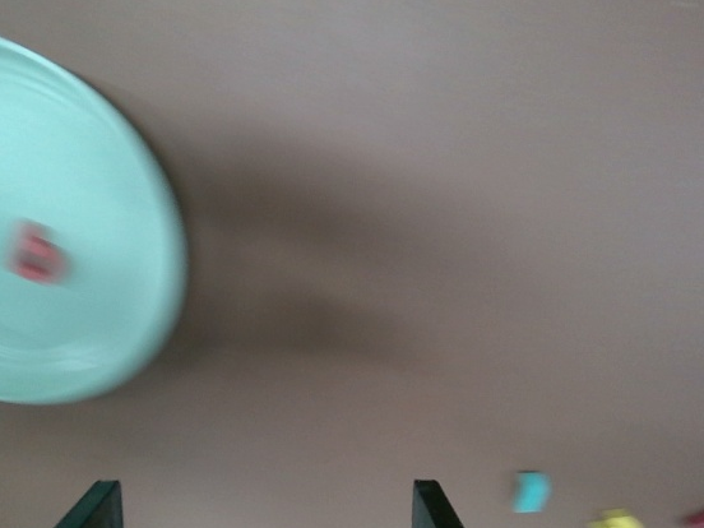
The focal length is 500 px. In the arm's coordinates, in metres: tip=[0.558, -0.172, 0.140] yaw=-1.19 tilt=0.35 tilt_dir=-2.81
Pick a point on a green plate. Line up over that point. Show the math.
Green plate: pixel (8, 151)
Spot straight below the gripper: (285, 306)
Offset right in the picture ≈ -0.141 m
Offset up in the picture ≈ 0.093 m
Picture right, in the arm's axes = (cos(yaw), sin(yaw)) = (cos(-1.19), sin(-1.19)) = (0.372, -0.928)
Picture up, in the arm's axes = (-sin(yaw), cos(yaw)) = (0.928, 0.372)
Move = offset right * picture right + offset up * picture up = -0.141 * (0.372, -0.928) + 0.093 * (0.928, 0.372) = (0.034, 0.165) m
New position = tip + move = (0.558, -0.172) + (0.034, 0.165) = (0.592, -0.007) m
Distance to move = sqrt(0.034^2 + 0.165^2) = 0.168 m
Lined up to begin with (within 0.02 m)? 0.168 >= 0.02, so no
